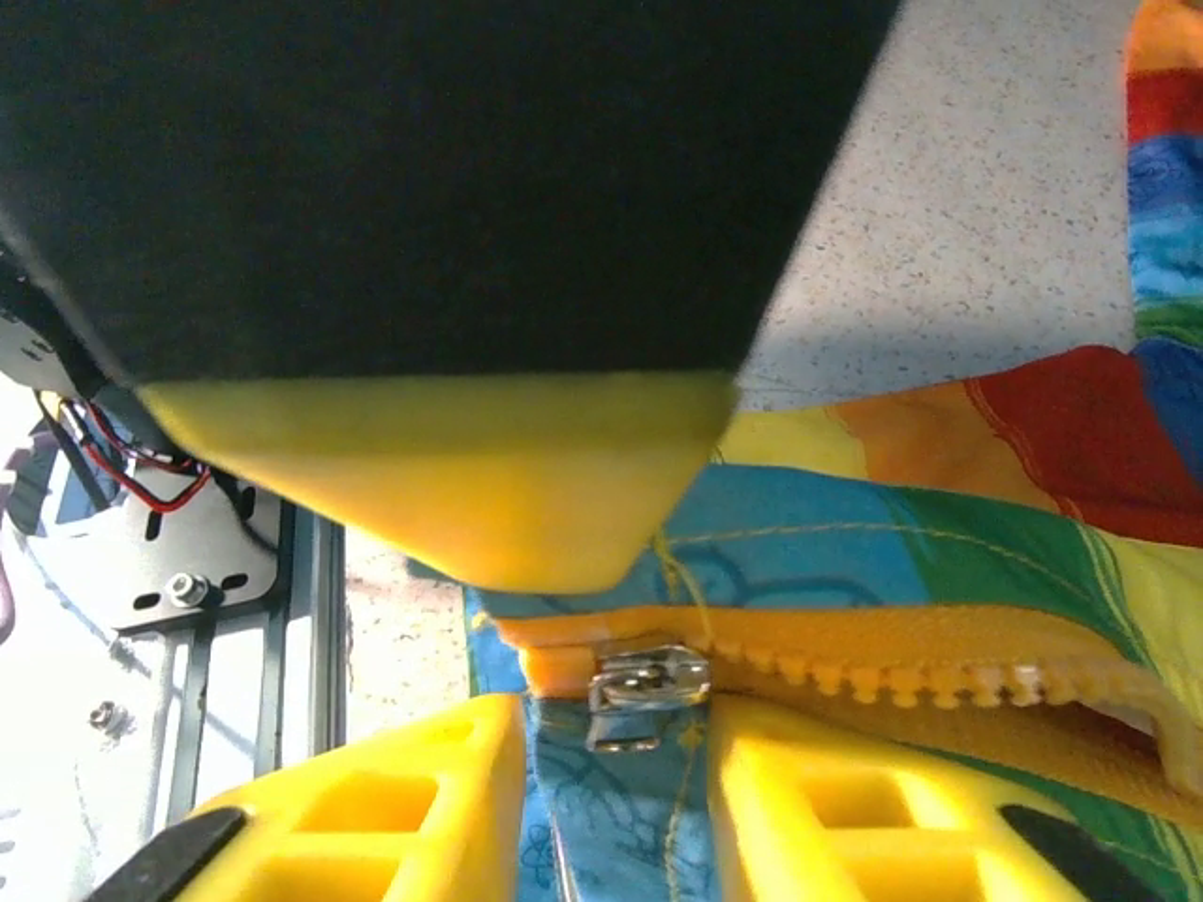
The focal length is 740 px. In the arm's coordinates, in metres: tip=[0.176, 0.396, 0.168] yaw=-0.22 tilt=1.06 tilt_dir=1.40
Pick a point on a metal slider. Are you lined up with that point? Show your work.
Metal slider: at (647, 686)
Where the gripper would land, going straight down: (615, 731)
Offset right in the picture ≈ 0.005 m
Offset up in the picture ≈ 0.000 m
Picture right, in the arm's axes = (cos(yaw), sin(yaw)) = (cos(-0.22), sin(-0.22)) = (0.976, -0.218)
Picture up, in the arm's axes = (-sin(yaw), cos(yaw)) = (0.218, 0.976)
Move = offset right × picture right + offset up × picture up = 0.005 × (0.976, -0.218) + 0.000 × (0.218, 0.976) = (0.005, -0.001) m
Target = tip + move = (0.176, 0.396) + (0.005, -0.001) = (0.181, 0.395) m
Length of the move = √(0.005² + (-0.001)²) = 0.005 m
Lined up (within 0.02 m)? 0.005 < 0.02, so yes
